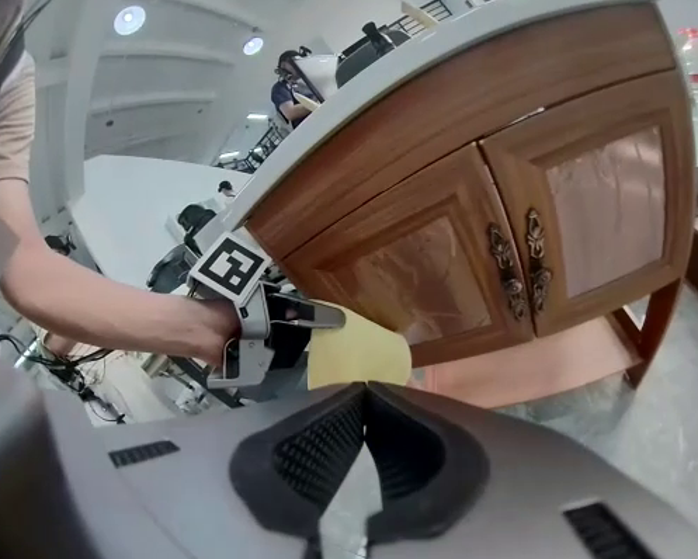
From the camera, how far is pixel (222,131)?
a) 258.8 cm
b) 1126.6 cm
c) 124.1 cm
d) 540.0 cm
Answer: d
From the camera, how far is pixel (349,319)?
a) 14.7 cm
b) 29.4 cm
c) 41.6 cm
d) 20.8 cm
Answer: b
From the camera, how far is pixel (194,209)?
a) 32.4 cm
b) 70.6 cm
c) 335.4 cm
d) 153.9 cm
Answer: d
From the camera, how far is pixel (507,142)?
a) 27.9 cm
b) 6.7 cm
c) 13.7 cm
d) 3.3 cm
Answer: c
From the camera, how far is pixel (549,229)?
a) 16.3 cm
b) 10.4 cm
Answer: a
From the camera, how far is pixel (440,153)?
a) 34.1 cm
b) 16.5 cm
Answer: b
